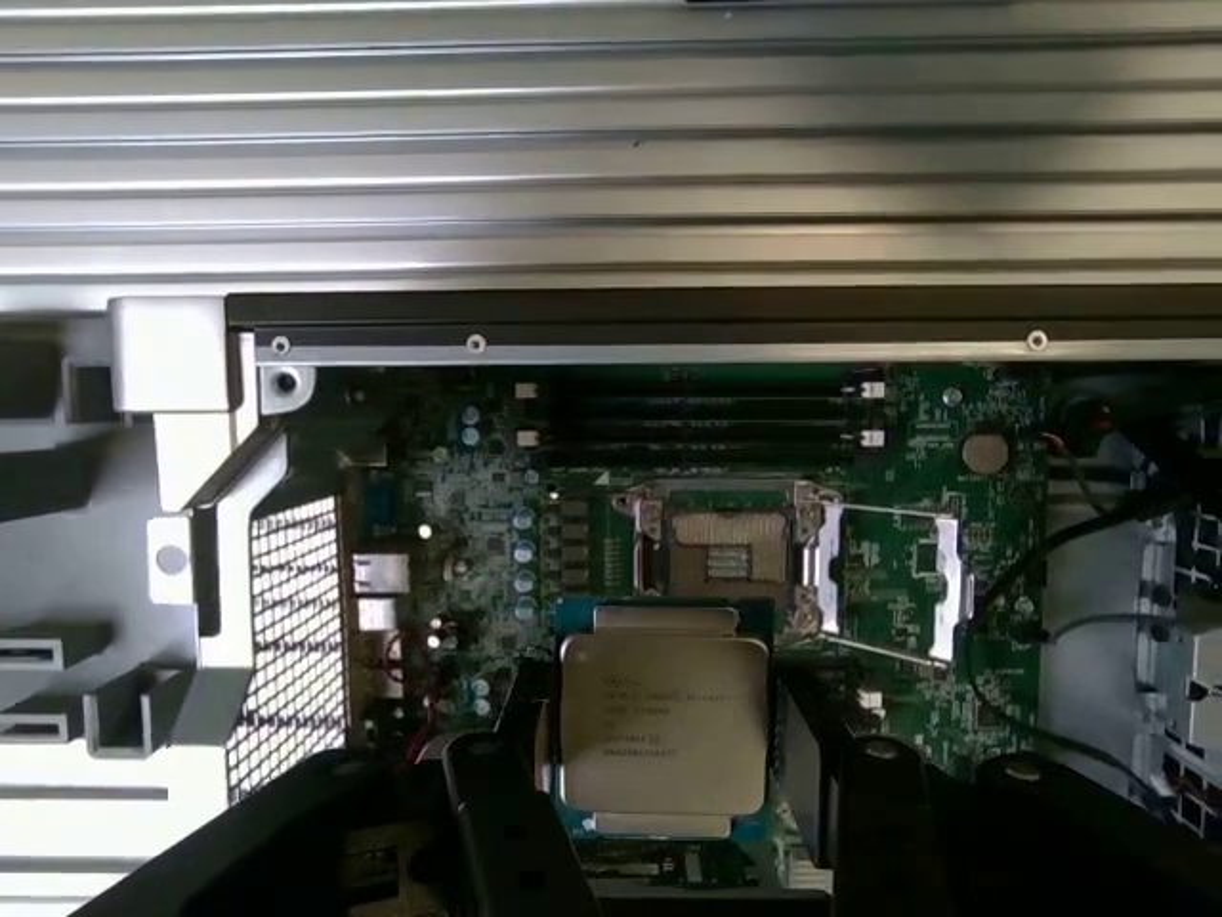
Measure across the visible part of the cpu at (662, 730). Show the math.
Real size ≈ 4.2 cm
Edges: (660, 833), (665, 606)
Apparent size = √((665 - 660)² + (833 - 606)²) = 227 px
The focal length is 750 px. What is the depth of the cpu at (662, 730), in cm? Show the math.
Depth = focal length · real size / apparent size = 750 · 4.2 / 227 = 13.9 cm
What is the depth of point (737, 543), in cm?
33.7
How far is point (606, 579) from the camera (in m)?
0.344
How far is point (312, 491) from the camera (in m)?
0.275
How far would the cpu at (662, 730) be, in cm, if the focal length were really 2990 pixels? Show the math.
Depth = focal length · real size / apparent size = 2990 · 4.2 / 227 = 55.3 cm
